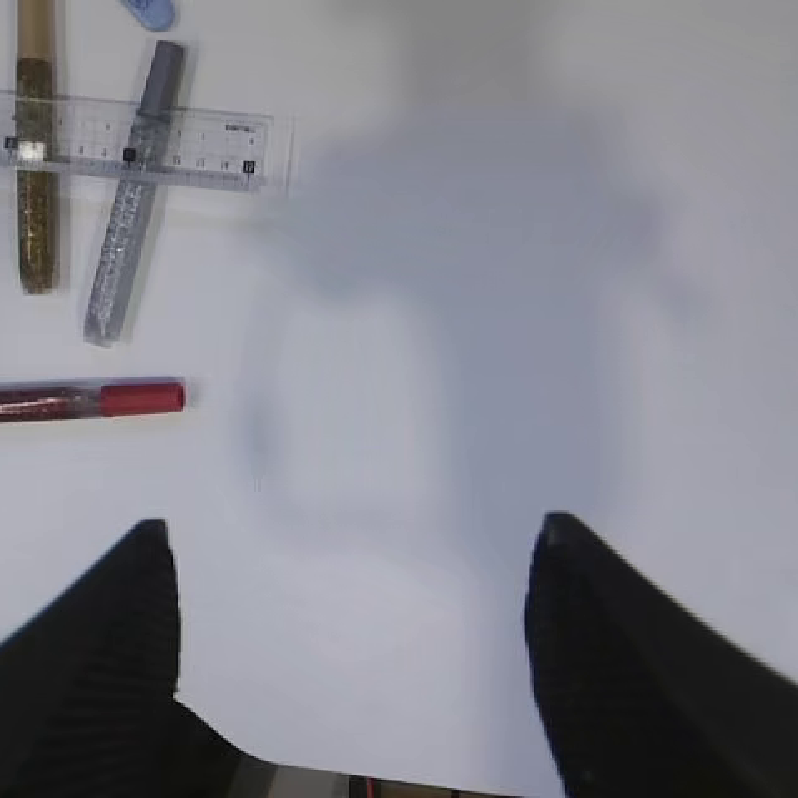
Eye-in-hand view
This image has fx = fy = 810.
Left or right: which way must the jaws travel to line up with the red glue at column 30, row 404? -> I'd say left.
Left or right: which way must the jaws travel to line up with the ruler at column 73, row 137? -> I'd say left.
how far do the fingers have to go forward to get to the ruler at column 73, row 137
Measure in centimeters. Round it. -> Still 26 centimeters.
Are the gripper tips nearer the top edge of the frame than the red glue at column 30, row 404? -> No.
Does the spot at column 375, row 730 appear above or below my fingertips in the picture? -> In the picture, the spot at column 375, row 730 is below the fingertips.
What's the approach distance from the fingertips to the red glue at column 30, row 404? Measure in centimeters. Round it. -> Approximately 21 centimeters.
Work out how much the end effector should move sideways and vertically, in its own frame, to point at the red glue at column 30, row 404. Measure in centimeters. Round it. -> You'd move 13 centimeters to the left and 8 centimeters down.
